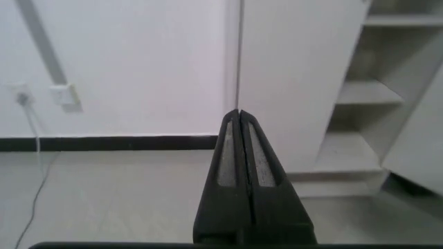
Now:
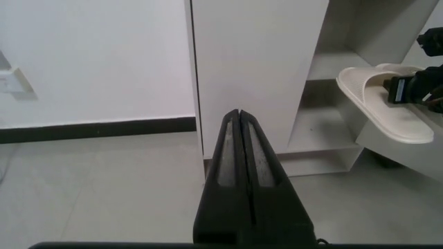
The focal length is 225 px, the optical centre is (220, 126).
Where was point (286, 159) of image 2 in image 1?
[311, 180]
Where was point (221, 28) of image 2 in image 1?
[265, 54]
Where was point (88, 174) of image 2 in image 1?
[121, 184]
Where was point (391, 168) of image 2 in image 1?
[418, 196]
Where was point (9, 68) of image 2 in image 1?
[65, 83]
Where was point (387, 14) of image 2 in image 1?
[410, 47]
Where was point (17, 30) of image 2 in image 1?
[78, 51]
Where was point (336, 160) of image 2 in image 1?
[360, 184]
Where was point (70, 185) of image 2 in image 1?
[104, 193]
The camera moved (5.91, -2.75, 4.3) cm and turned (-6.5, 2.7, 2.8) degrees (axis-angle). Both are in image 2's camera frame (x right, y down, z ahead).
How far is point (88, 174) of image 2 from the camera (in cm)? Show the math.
Same point in image 1: (121, 184)
Lens distortion: small
Without the rotation = (121, 184) rotated by (6.5, -2.7, -2.8) degrees = (113, 163)
Disparity in x = 113 - 88 = 25 px
Pixels from centre = 113 - 220 = -107 px
Depth = (focal length * move right - pixels from centre * move ahead) / disparity = (225 * 5.91 - (-107) * 4.3) / 25 = (1329.75 - (-460.1)) / 25 = 1789.85 / 25 = 71.6 cm
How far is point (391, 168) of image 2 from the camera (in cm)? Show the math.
Same point in image 1: (418, 196)
Lens distortion: too large to triangulate
Depth by eye ≈ 77.3 cm
